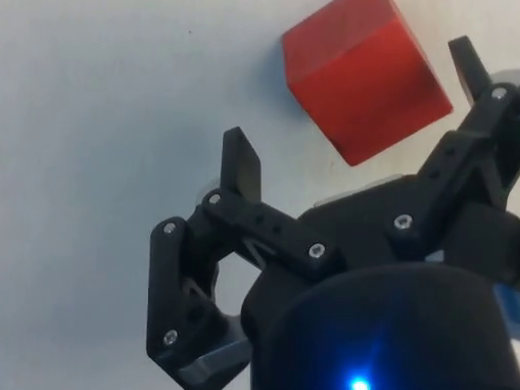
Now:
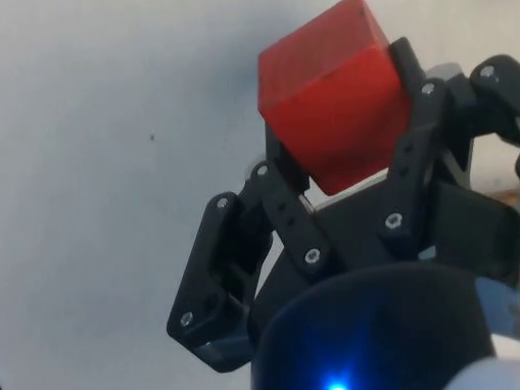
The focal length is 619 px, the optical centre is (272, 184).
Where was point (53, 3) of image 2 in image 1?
[148, 65]
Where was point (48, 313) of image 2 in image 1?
[91, 371]
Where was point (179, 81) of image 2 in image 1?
[274, 149]
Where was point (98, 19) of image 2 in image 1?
[196, 84]
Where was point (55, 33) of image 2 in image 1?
[145, 95]
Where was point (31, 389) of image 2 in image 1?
out of view
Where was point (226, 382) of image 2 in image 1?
out of view
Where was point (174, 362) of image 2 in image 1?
out of view
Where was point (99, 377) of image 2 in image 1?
out of view
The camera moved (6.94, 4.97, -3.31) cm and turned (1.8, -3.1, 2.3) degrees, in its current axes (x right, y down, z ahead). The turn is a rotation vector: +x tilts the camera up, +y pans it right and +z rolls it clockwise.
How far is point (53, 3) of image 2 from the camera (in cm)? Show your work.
In image 1: (148, 65)
Lens distortion: small
With the camera's turn undone = (148, 65) rotated by (-1.8, 3.1, -2.3) degrees = (179, 90)
Parallax in x = 179 - 53 = 126 px
Pixels from centre = 179 - 272 = -93 px
Depth = (focal length × move right - pixels from centre × move ahead) / parallax = (619 × 6.94 - (-93) × (-3.31)) / 126 = (4295.86 - 307.83) / 126 = 3988.03 / 126 = 31.7 cm
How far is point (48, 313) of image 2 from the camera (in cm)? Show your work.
In image 1: (91, 371)
Lens distortion: small
With the camera's turn undone = (91, 371) rotated by (-1.8, 3.1, -2.3) degrees = (133, 396)
Parallax in x = 133 - 48 = 85 px
Pixels from centre = 133 - 272 = -139 px
Depth = (focal length × move right - pixels from centre × move ahead) / parallax = (619 × 6.94 - (-139) × (-3.31)) / 85 = (4295.86 - 460.09) / 85 = 3835.77 / 85 = 45.1 cm
